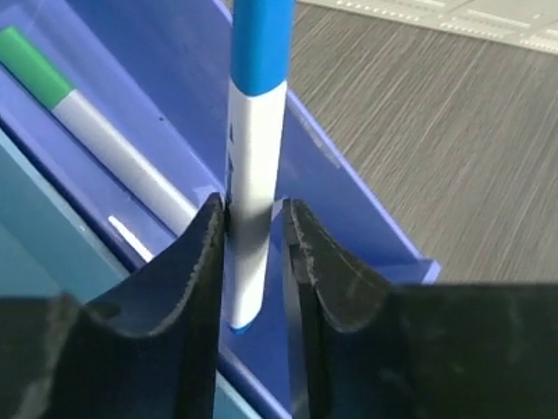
- how far till the fingertips are even with the green-tipped white pen seen at 10,46
- Approximately 6.2 centimetres.
- Left/right offset of the green-tipped white pen seen at 10,46 with respect to the end effector?
- Left 8.5 centimetres.
